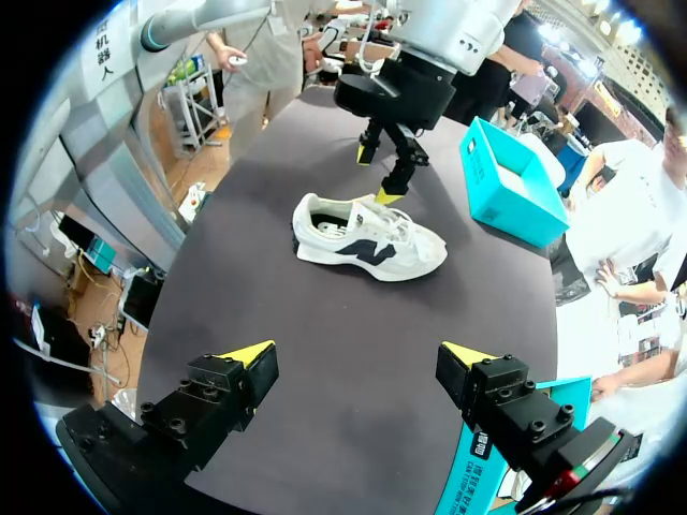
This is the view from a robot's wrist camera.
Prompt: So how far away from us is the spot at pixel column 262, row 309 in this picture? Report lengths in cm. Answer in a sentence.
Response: The camera is separated from the spot at pixel column 262, row 309 by 36.2cm.

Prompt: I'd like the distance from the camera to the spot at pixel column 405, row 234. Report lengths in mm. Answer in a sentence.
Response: The spot at pixel column 405, row 234 sits 377mm from the camera.

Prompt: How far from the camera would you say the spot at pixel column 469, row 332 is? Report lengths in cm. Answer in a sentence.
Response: Along the camera's viewing axis, the spot at pixel column 469, row 332 is 40.2cm out.

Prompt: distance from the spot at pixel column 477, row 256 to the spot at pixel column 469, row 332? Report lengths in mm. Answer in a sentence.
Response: In the real scene, the spot at pixel column 477, row 256 and the spot at pixel column 469, row 332 are separated by 183mm, point to point.

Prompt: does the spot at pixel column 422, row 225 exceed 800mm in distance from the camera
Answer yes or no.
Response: No

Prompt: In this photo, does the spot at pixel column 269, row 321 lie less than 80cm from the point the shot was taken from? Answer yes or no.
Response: Yes

